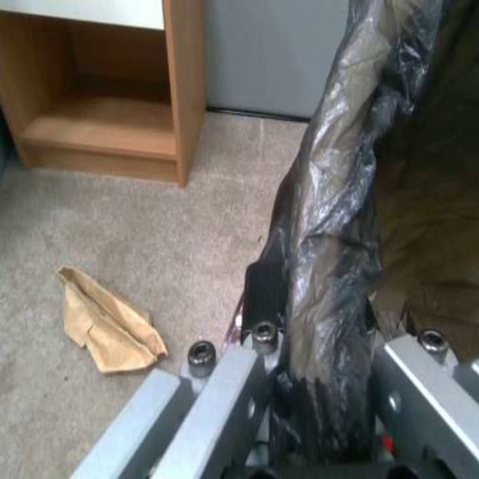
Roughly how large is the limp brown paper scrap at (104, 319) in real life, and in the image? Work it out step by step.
True span: about 21.8 cm
Opposite edges: (59, 270), (147, 366)
Apparent span = sqrt((147 - 59)^2 + (366 - 270)^2) = 130 px
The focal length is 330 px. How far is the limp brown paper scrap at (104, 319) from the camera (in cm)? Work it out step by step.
Depth = focal length * true span / apparent span = 330 * 21.8 / 130 = 55.3 cm
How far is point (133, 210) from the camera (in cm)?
76.3
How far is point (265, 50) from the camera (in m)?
0.942
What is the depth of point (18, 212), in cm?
69.0
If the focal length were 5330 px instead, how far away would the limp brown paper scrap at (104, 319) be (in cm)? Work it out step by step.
Depth = focal length * true span / apparent span = 5330 * 21.8 / 130 = 893.8 cm
